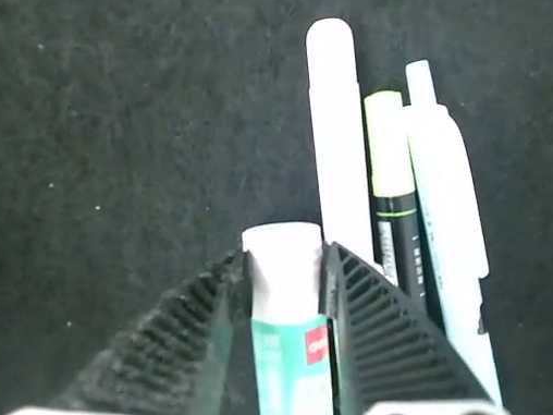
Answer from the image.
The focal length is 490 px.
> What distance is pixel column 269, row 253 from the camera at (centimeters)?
~11.7 cm
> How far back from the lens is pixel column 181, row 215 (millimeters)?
~135 mm
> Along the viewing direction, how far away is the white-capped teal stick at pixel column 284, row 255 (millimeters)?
~117 mm
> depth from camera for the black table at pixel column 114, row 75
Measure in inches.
~5.2 in
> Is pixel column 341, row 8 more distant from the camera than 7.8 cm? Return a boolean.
True
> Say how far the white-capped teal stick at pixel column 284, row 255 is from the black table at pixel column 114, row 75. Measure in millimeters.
~65 mm
